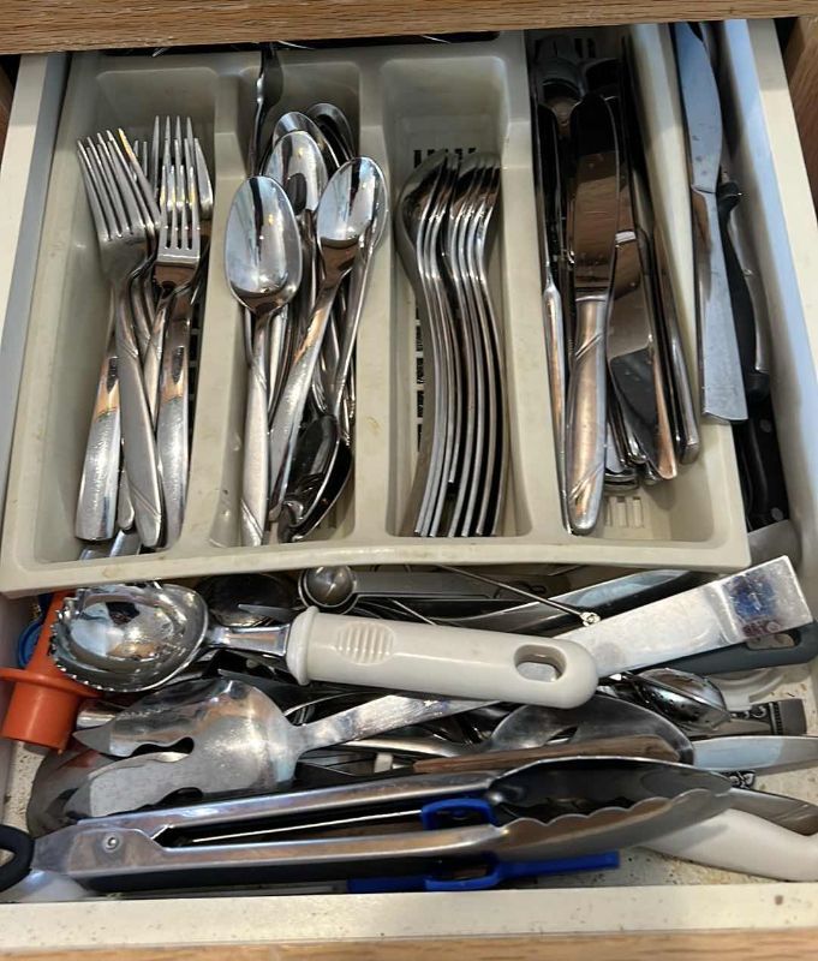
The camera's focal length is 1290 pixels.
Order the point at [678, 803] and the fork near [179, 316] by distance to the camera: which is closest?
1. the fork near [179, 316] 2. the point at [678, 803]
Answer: 2
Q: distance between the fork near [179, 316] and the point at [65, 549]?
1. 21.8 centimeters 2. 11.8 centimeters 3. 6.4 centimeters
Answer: 2
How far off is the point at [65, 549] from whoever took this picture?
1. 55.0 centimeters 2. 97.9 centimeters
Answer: 1
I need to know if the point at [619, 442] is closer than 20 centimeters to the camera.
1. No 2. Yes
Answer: 1
